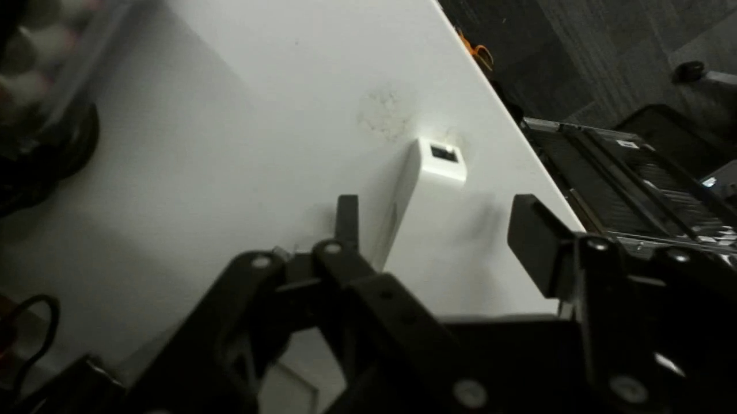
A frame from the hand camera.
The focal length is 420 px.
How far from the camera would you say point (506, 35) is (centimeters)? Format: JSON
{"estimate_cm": 185.4}

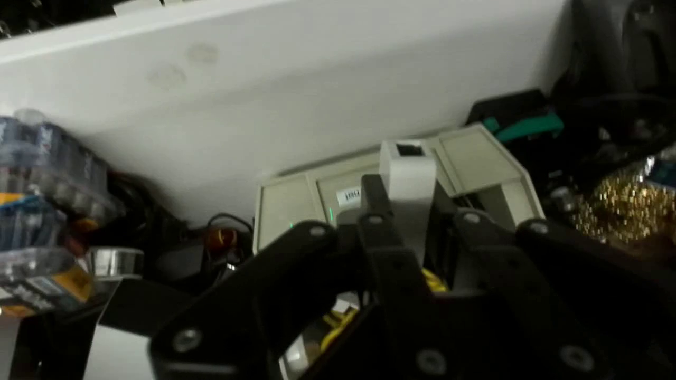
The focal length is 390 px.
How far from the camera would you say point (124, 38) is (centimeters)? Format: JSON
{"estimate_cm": 23.6}

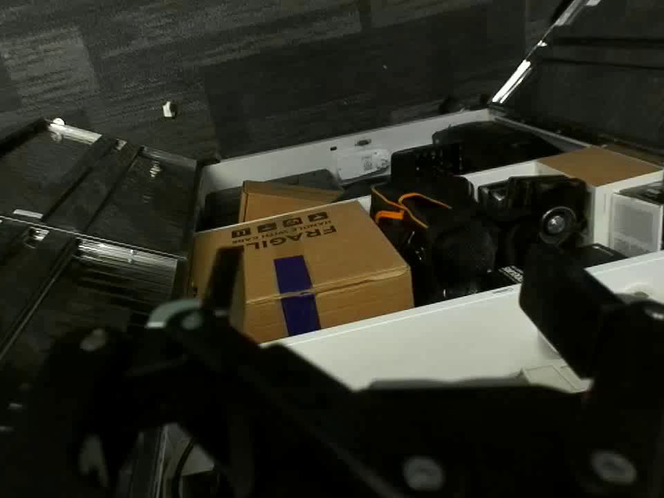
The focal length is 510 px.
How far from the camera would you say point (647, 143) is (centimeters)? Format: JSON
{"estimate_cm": 113.1}

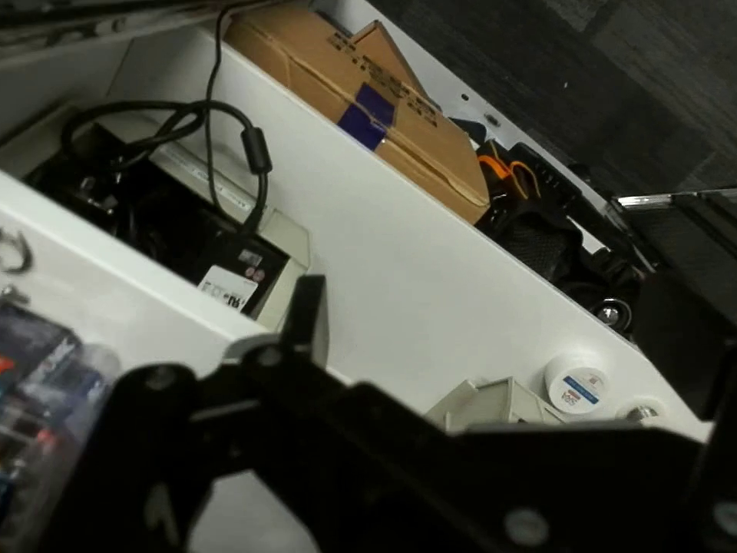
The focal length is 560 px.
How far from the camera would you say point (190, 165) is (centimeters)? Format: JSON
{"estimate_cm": 48.2}

